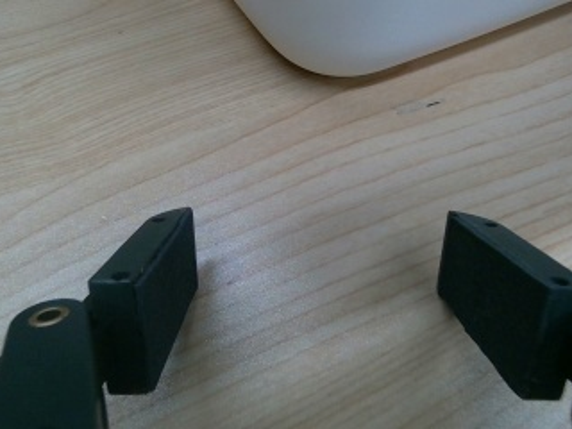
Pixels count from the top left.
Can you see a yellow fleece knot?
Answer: No
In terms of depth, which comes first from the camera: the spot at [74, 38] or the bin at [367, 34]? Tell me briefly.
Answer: Closer: the bin at [367, 34]
